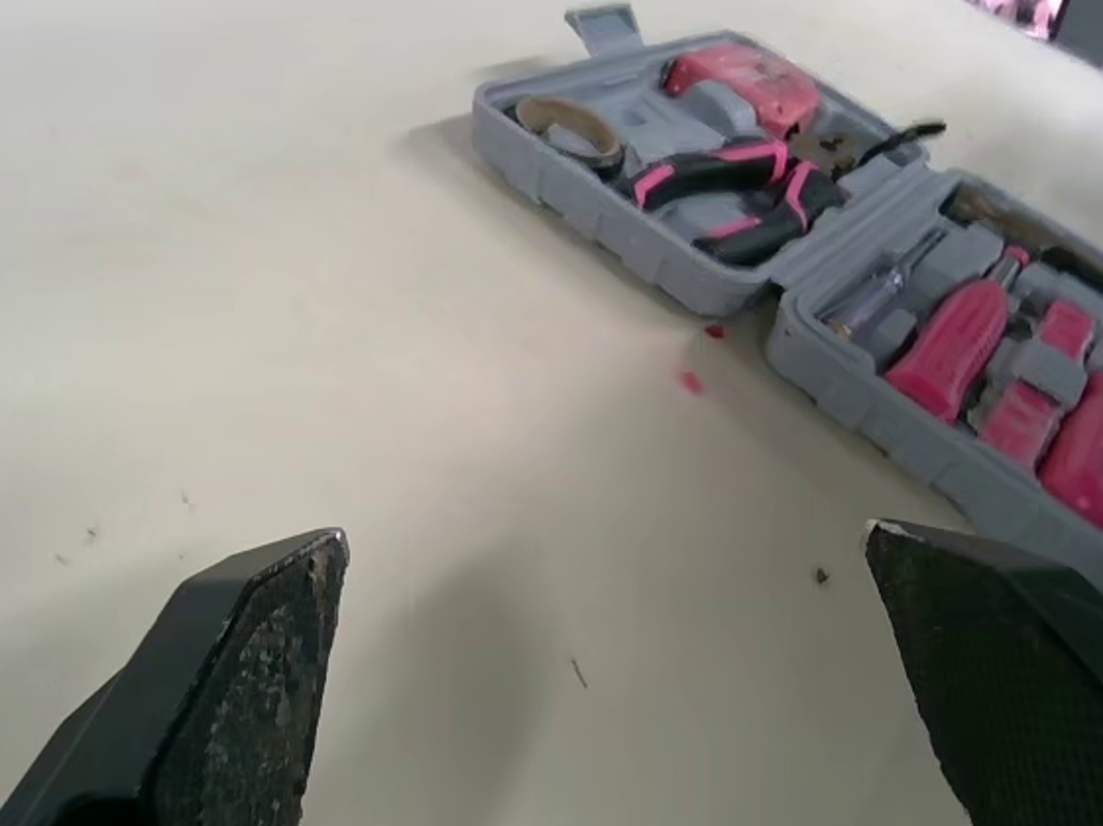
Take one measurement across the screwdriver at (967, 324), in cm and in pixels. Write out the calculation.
Actual span ~ 2.0 cm
Endpoints: (941, 306), (994, 344)
Span in the image = sqrt((994 - 941)**2 + (344 - 306)**2) = 65 px
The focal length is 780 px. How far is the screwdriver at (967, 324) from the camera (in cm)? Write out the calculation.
Depth = focal length * actual span / span in the image = 780 * 2.0 / 65 = 24.0 cm
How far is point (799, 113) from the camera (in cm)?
32.3
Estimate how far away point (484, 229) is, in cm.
26.1
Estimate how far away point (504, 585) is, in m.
0.160
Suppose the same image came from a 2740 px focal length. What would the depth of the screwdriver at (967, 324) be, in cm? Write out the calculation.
Depth = focal length * actual span / span in the image = 2740 * 2.0 / 65 = 84.3 cm
